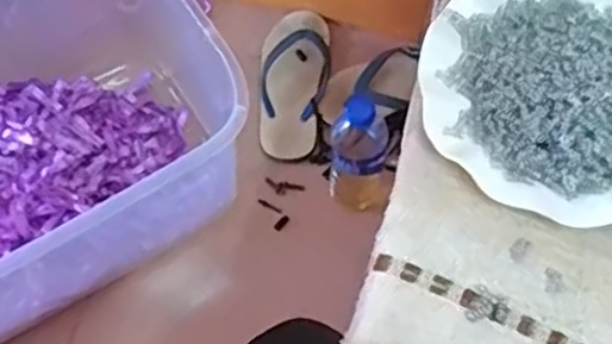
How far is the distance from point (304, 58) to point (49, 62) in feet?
1.306

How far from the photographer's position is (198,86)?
3.354 feet

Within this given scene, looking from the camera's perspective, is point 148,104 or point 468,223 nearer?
point 468,223

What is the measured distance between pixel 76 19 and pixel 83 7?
21mm

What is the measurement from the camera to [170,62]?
1.046 metres

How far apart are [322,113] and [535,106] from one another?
591mm

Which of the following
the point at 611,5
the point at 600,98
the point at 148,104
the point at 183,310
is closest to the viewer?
the point at 600,98

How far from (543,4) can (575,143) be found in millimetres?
119

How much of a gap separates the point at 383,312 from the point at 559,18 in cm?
21.7

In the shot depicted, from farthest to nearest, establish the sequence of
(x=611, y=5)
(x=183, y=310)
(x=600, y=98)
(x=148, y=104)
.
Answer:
(x=148, y=104)
(x=183, y=310)
(x=611, y=5)
(x=600, y=98)

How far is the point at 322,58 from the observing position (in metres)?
1.060

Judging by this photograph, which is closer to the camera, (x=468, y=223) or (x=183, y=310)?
(x=468, y=223)

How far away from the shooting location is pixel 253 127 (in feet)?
3.304

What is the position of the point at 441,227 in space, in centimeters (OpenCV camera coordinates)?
(8.1, 3.4, 44.6)

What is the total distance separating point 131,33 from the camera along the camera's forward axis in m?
1.076

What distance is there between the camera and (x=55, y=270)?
85.8 cm

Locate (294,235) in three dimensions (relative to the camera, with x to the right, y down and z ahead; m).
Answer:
(-0.015, 0.082, 0.967)

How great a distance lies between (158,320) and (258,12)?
47.4 cm

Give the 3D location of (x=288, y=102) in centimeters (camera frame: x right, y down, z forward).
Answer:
(-2.4, -9.4, 101.7)

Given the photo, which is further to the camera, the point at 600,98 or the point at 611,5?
the point at 611,5

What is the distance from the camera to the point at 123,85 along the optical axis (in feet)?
3.382

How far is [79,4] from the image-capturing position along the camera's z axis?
3.701 ft

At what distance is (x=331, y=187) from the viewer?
98.0 cm
